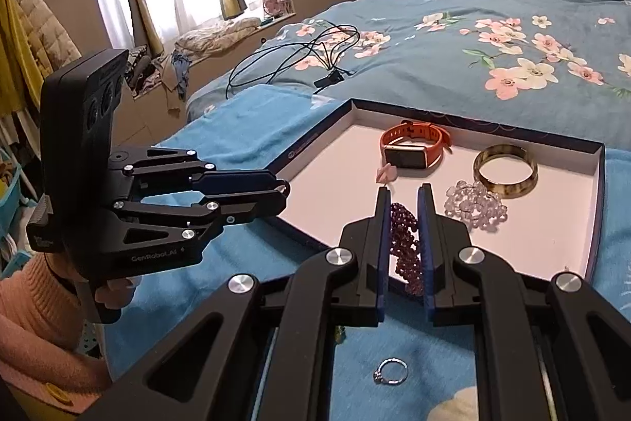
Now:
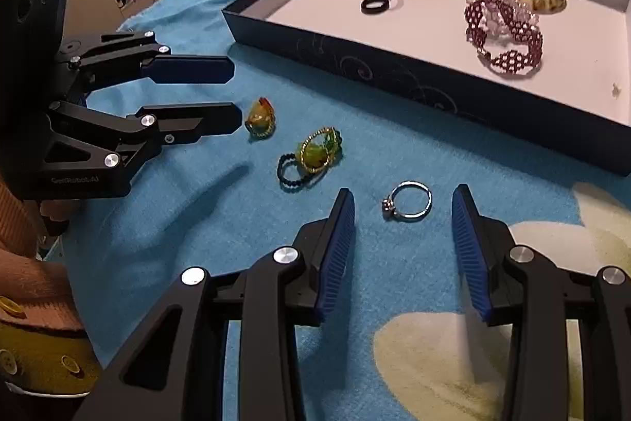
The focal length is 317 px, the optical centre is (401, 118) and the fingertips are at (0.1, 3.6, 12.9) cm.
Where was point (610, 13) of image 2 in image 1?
[577, 179]
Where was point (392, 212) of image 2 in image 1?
[380, 379]
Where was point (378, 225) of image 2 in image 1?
[370, 386]
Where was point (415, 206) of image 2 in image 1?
[396, 375]
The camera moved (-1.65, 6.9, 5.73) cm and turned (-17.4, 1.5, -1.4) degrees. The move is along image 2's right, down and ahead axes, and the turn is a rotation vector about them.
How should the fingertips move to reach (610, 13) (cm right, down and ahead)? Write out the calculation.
Same point in image 1: (577, 179)
Lens distortion: too large to triangulate
Depth by eye ≈ 21.1 cm
Right of the camera ≈ 17.4 cm
Down from the camera ≈ -8.8 cm
From the fingertips = (right, down, depth) − fingertips = (17.4, -8.8, 21.1) − (0.1, 3.6, 12.9) = (17.3, -12.4, 8.2) cm
Between the fingers? no
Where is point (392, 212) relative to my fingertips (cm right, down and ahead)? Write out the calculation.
Same point in image 1: (380, 379)
Lens distortion: too large to triangulate
Depth by eye ≈ 13.1 cm
Right of the camera = (x − centre x) × depth ÷ focal length = (392 − 401) × 13.1 ÷ 317 = -0.4 cm
Down from the camera = (y − centre y) × depth ÷ focal length = (212 − 118) × 13.1 ÷ 317 = 3.9 cm
From the fingertips = (right, down, depth) − fingertips = (-0.4, 3.9, 13.1) − (0.1, 3.6, 12.9) = (-0.5, 0.3, 0.2) cm
Between the fingers? yes
